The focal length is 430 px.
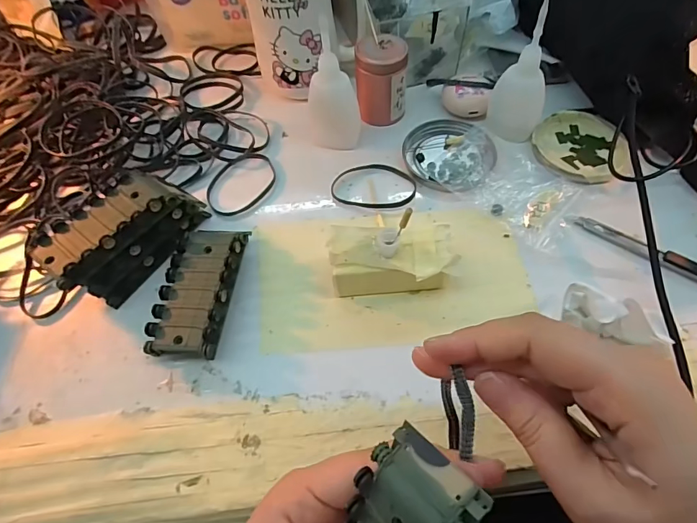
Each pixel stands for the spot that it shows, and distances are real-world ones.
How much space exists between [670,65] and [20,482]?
0.536 m

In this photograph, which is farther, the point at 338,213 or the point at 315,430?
the point at 338,213

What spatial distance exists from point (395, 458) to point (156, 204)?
0.786ft

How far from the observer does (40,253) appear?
0.974 ft

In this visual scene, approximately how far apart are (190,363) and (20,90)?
30.5cm

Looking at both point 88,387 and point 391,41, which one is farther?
point 391,41

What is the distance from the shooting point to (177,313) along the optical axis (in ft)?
0.944

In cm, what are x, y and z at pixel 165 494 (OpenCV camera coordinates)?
(-10.1, 13.0, 24.9)

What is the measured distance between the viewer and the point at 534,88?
34.2cm

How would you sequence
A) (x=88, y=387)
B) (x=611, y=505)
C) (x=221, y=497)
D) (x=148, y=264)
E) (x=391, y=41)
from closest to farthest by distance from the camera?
1. (x=611, y=505)
2. (x=221, y=497)
3. (x=88, y=387)
4. (x=148, y=264)
5. (x=391, y=41)

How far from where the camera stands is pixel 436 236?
0.959 feet

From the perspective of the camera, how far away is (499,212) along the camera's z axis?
335 millimetres

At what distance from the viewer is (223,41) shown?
0.472m

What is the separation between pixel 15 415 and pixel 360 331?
0.723 ft

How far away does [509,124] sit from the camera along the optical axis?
36.5cm

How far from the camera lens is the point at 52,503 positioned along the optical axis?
24.8 centimetres

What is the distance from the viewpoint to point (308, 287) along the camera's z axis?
0.318 m

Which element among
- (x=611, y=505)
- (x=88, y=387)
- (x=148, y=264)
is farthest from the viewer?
(x=148, y=264)

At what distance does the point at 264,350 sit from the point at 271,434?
0.055 meters

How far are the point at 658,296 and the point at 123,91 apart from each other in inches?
19.82

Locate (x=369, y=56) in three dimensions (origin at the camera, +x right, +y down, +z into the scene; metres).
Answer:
(0.019, -0.171, 0.358)

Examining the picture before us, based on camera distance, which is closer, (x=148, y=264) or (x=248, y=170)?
(x=148, y=264)

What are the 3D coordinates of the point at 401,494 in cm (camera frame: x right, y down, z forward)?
(1.9, 8.1, 14.8)
